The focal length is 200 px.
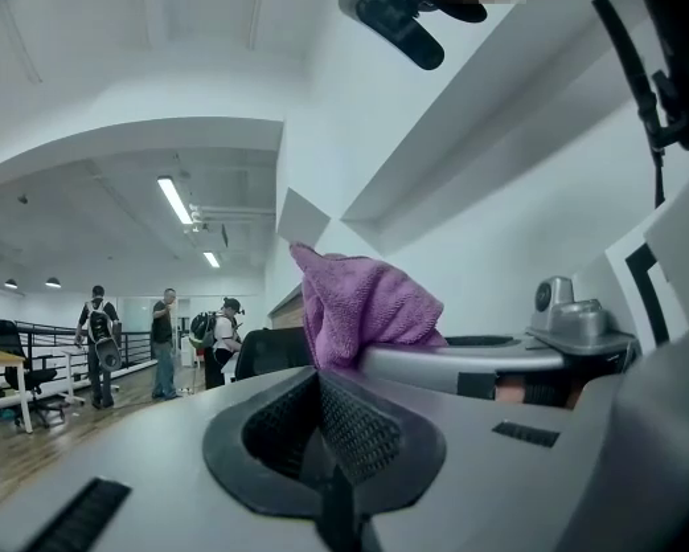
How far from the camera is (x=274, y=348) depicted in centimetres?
53.4

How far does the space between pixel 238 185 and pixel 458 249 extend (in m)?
3.021

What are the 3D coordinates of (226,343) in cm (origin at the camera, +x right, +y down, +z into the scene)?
(-140.9, 84.3, 207.9)

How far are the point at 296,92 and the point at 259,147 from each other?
0.478 meters

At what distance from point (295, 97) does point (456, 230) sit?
1.234 m

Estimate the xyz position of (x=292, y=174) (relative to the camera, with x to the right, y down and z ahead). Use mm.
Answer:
(-196, -406, 710)

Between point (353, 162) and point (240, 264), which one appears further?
point (240, 264)

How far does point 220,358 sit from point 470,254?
2.543 meters

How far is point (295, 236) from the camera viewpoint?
967 mm

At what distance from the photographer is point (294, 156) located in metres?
0.738

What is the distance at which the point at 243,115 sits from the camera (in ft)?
2.503

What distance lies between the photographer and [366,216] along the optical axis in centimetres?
73.2

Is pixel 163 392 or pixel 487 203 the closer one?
pixel 487 203

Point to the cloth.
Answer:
[361, 306]

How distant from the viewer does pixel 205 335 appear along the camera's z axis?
2013mm

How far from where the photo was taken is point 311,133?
2.669ft

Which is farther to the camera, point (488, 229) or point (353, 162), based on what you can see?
point (353, 162)

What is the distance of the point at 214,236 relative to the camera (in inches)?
131.54
